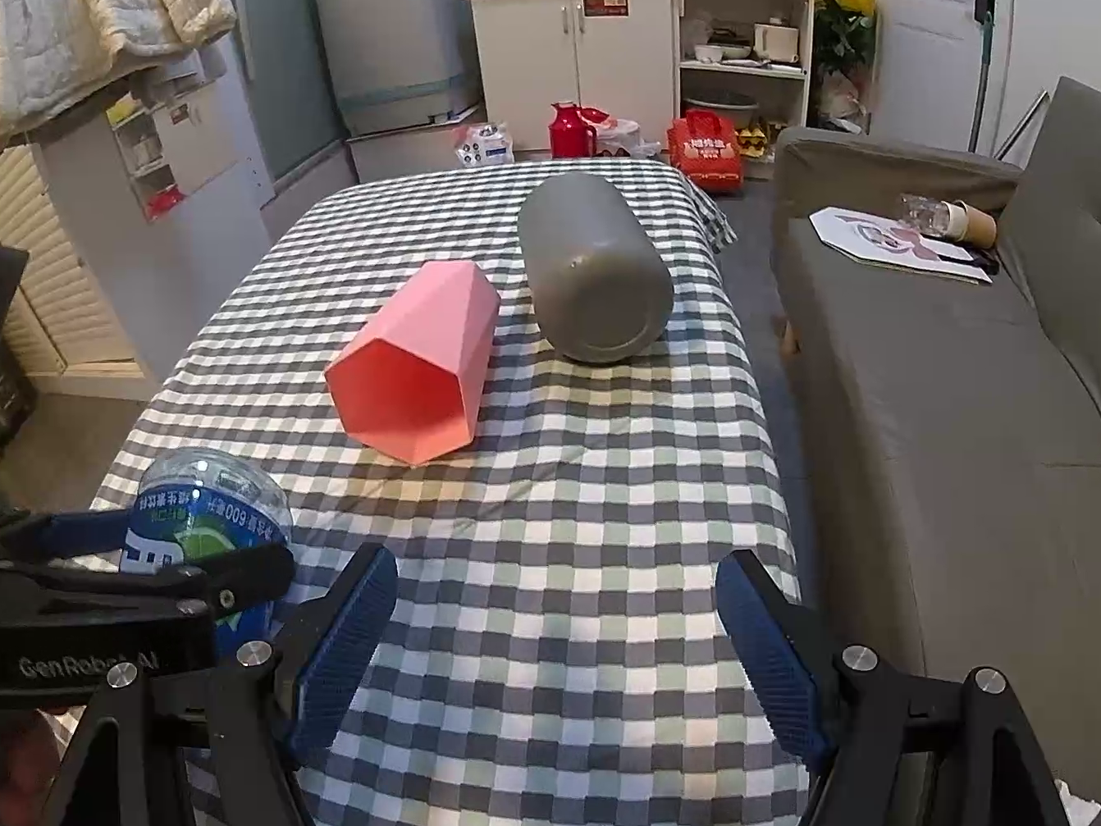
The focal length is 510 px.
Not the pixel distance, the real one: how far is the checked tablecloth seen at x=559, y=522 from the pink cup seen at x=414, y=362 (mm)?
Straight line: 84 mm.
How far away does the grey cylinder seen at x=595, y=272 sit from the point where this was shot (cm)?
I'd say 21.9 cm.
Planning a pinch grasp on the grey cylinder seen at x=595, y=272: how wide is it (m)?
Close to 0.063 m.
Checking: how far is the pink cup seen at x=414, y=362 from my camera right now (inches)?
7.4 in, roughly.
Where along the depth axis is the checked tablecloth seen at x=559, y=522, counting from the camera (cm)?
19.5 cm.
